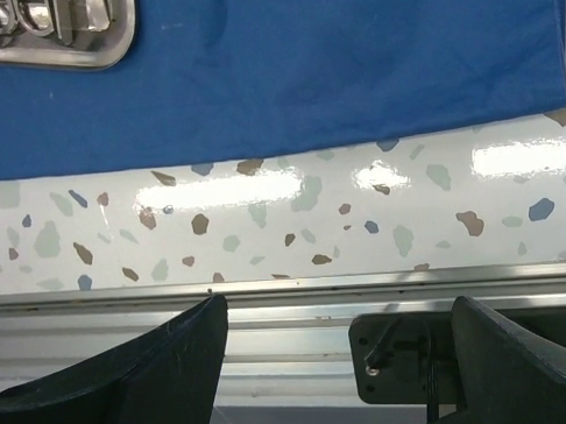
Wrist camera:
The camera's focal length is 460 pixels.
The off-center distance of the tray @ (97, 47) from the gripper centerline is 14.5 cm left.
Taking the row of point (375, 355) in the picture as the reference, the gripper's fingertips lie above it.
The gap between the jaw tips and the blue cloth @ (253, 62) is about 17.3 cm.
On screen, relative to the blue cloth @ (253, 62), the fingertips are lower.
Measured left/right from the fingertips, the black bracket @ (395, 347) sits 3.7 cm right.
